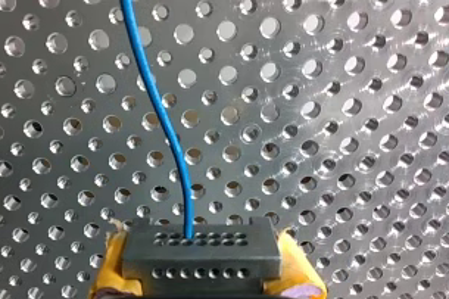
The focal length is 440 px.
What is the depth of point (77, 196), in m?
0.242
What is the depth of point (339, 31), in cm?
20.8
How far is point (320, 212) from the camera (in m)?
0.246
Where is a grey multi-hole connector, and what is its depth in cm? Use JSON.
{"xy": [220, 262], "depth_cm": 11.6}
